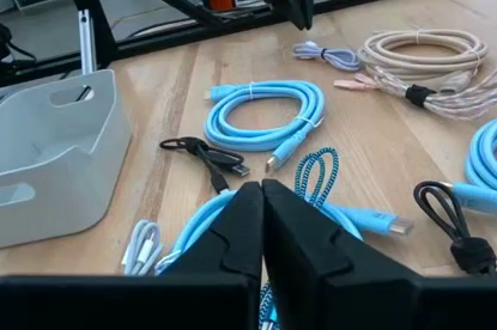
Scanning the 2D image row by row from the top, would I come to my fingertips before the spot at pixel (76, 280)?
yes
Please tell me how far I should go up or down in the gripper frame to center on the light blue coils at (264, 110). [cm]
down: 8.4 centimeters
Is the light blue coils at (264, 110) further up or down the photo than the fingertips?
up
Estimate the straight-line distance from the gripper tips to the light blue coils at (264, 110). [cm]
35.1 centimeters
